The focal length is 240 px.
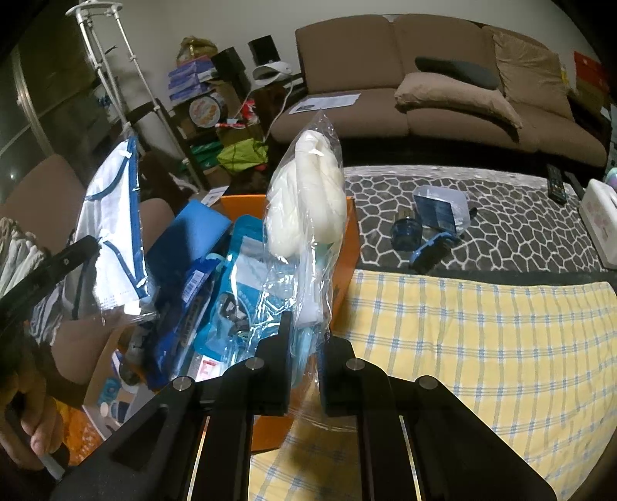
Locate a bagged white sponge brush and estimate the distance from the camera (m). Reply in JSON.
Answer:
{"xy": [309, 200], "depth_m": 0.122}

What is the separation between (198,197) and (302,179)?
1.026 metres

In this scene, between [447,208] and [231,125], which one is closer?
[447,208]

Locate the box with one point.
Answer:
[349, 247]

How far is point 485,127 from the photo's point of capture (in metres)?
0.593

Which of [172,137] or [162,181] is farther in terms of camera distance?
[172,137]

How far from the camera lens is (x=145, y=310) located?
0.149m

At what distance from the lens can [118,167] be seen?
169 mm

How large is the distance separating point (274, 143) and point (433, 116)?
0.729 meters

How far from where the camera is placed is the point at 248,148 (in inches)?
44.46

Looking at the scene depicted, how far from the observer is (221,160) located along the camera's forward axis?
1.176 meters

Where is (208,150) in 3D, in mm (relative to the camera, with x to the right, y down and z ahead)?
(-622, -699, 1362)

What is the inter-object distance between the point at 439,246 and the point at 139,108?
126.4 centimetres

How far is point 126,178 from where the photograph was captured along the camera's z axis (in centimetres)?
17.0

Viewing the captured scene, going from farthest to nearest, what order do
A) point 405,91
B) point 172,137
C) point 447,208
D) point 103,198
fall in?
point 172,137
point 405,91
point 447,208
point 103,198

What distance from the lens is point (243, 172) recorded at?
1.269 meters

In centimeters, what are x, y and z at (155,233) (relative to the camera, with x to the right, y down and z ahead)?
(-49.5, -7.8, 68.7)

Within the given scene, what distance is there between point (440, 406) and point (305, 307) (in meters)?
0.070

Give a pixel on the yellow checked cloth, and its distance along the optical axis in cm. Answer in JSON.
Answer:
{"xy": [482, 328], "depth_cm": 21.6}

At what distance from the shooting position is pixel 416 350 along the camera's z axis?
23.0 centimetres
